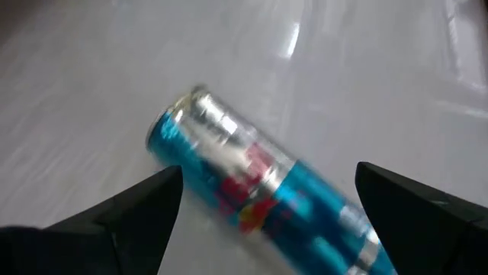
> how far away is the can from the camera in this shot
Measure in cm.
About 12.2 cm.
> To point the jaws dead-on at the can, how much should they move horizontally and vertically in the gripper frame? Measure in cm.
0.3 cm left / 1.2 cm down.
